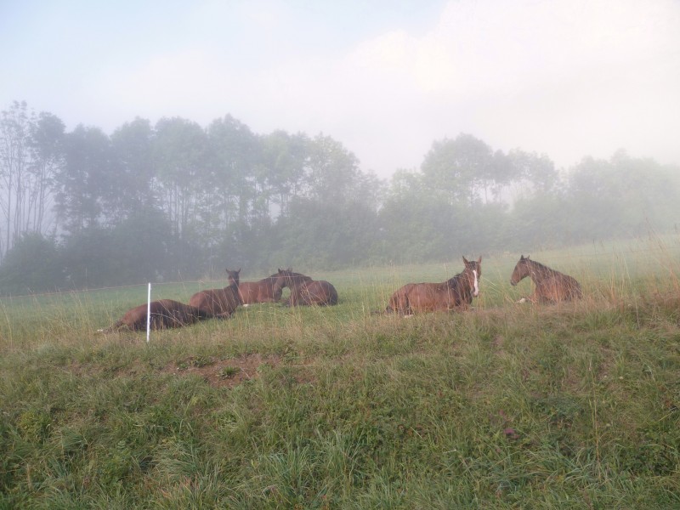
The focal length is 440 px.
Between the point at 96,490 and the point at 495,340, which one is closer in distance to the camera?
the point at 96,490

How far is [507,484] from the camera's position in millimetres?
3871

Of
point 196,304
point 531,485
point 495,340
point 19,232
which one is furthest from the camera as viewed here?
point 19,232

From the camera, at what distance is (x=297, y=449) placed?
4453mm

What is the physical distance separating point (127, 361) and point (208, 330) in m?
2.02

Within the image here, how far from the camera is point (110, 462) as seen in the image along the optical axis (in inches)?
180

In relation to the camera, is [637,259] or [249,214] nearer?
[637,259]

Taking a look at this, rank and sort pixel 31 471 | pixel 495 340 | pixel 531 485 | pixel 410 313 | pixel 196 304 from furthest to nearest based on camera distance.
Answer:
pixel 196 304 → pixel 410 313 → pixel 495 340 → pixel 31 471 → pixel 531 485

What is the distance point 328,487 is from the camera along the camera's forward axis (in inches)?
160

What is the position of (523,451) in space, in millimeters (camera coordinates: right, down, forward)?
(1719, 1847, 4164)

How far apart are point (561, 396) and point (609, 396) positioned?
0.49 metres

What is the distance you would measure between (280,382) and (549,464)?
3.08m

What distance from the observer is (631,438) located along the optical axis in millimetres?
4152

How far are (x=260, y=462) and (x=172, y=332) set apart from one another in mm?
4729

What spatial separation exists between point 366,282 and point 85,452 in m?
12.6

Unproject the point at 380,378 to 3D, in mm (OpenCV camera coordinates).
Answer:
(498, 1527, 5477)

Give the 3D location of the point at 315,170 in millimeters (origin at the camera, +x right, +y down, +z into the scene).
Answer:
(-2445, -8537, 44781)

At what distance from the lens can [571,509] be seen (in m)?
3.46

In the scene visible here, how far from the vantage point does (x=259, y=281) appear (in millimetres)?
14273

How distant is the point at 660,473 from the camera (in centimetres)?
376

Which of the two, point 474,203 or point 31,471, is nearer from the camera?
point 31,471

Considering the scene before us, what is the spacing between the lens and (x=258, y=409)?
16.9 feet

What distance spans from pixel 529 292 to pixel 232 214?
3225 cm
